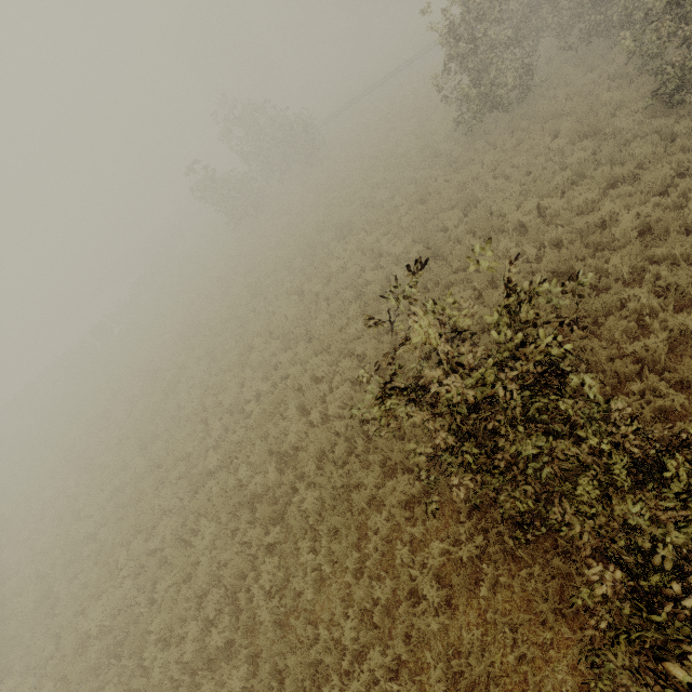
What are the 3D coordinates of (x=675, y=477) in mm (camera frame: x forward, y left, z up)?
(2887, -2747, -1096)

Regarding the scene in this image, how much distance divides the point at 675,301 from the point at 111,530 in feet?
57.7

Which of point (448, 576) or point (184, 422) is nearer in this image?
point (448, 576)

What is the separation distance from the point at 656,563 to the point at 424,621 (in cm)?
462

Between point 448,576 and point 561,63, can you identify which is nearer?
point 448,576

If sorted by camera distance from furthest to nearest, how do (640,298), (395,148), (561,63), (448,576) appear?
(395,148) → (561,63) → (640,298) → (448,576)

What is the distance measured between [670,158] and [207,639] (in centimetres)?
1564

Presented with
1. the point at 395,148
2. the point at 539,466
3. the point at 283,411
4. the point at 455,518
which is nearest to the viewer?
the point at 539,466

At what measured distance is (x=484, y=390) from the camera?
3.37 m

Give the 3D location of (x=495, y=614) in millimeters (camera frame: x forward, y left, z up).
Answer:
(5508, -2384, -4277)

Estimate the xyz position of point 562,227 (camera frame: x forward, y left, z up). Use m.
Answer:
(9.70, -6.08, 3.32)

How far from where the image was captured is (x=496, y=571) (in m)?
5.84

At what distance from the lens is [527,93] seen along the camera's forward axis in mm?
13852

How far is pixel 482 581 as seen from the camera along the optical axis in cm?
586

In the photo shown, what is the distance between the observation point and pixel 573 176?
1034 cm

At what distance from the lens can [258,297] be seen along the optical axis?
59.0 feet

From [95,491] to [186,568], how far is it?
823cm

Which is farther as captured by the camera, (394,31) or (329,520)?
(394,31)

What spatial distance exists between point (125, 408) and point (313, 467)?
14297 millimetres

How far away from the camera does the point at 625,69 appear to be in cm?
1191

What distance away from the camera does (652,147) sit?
9445 mm
